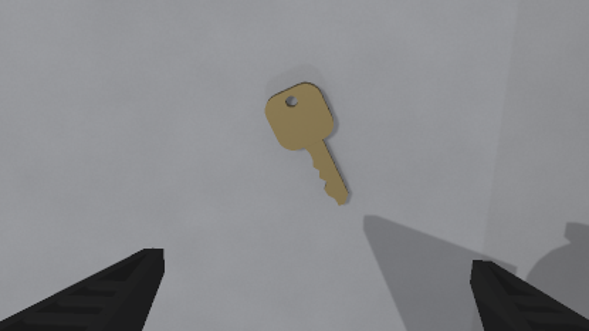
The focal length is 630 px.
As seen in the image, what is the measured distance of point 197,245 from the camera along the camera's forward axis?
235 millimetres

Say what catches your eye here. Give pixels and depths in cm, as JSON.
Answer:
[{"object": "key", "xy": [307, 131], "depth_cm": 21.5}]

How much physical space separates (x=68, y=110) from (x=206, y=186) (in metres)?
0.05

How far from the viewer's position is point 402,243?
23.1 cm

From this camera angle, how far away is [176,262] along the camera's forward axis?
0.24 meters

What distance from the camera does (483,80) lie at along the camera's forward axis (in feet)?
0.69

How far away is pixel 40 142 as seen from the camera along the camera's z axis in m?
0.22

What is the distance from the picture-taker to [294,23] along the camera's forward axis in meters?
0.21

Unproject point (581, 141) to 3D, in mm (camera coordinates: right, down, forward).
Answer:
(99, -8, 215)

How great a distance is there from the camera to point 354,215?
22.8 centimetres

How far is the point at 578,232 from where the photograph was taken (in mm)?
226

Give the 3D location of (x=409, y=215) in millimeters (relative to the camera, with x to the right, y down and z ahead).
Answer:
(41, 18, 227)
